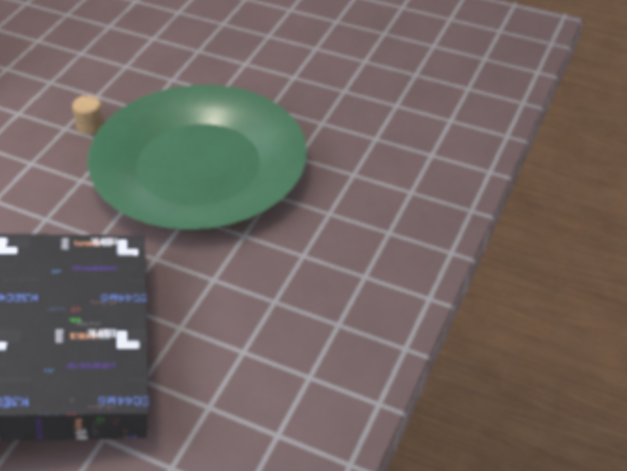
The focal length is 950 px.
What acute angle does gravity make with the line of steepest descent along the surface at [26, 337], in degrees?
Roughly 82 deg
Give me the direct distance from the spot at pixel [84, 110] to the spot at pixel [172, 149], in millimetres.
Roughly 88 mm
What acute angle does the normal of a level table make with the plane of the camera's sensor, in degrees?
Roughly 46 deg
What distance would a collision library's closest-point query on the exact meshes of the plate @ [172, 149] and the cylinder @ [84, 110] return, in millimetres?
Roughly 10 mm
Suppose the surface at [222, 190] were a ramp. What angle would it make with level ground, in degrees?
Roughly 2 deg
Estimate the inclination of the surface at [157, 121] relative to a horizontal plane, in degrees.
Roughly 21 deg
